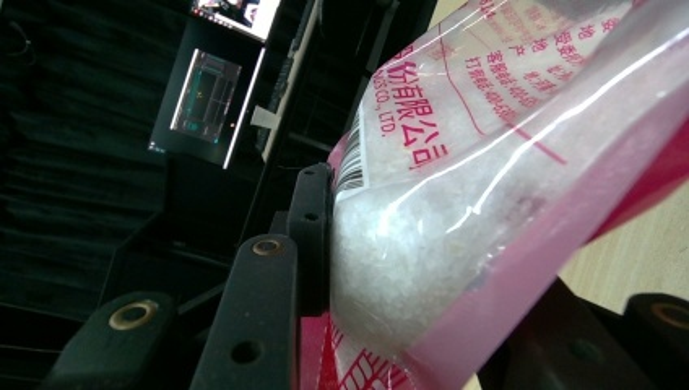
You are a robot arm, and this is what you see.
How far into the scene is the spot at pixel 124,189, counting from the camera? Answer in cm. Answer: 188.6 centimetres
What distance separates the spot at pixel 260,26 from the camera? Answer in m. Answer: 1.524 metres
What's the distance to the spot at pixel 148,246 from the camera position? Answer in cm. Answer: 154.1 centimetres
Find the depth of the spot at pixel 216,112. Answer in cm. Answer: 155.9 centimetres
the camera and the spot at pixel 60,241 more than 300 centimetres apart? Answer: No
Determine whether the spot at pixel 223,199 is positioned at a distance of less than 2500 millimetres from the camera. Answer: Yes
